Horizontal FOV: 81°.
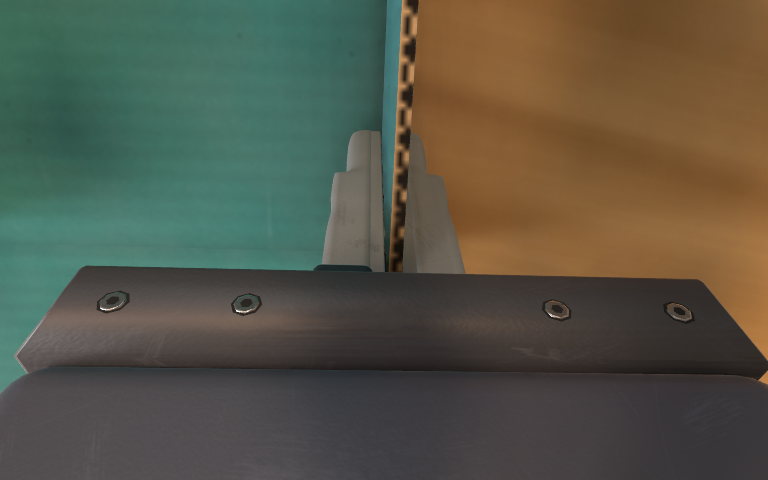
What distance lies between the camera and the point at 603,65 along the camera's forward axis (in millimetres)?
159

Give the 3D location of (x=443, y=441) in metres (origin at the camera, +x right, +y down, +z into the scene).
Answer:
(0.007, 0.025, 0.055)

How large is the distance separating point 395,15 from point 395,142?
0.096 feet

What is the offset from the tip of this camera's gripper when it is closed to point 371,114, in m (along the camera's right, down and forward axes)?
(-0.005, -0.014, -0.002)

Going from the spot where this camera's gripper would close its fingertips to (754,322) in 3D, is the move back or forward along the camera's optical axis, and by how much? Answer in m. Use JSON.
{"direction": "forward", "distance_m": 0.037}

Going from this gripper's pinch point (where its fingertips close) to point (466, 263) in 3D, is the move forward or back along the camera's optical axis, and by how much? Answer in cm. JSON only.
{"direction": "forward", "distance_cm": 2.2}

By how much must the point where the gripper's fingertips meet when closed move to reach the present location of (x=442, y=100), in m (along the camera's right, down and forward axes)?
(0.021, -0.020, 0.000)

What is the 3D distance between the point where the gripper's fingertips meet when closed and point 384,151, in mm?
32

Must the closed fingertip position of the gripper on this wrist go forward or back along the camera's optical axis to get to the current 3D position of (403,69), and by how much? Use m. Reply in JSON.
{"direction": "back", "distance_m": 0.080}

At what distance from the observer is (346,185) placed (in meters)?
0.12

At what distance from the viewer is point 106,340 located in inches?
2.56

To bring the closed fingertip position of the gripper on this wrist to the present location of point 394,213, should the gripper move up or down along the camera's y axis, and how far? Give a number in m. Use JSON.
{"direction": "down", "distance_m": 0.025}

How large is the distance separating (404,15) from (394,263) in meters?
0.05

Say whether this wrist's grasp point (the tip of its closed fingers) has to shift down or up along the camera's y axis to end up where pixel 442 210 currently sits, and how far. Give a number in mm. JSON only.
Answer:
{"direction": "down", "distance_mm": 22}

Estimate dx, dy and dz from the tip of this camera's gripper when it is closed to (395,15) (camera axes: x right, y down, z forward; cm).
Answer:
(0.2, -1.7, -6.8)

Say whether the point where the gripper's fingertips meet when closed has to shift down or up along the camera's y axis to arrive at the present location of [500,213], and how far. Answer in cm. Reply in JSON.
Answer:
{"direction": "down", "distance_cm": 2.0}

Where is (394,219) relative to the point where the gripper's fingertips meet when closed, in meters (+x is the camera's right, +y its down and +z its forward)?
(0.002, 0.026, -0.070)

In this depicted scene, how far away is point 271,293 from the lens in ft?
0.24

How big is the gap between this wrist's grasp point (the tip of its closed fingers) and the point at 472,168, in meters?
0.03
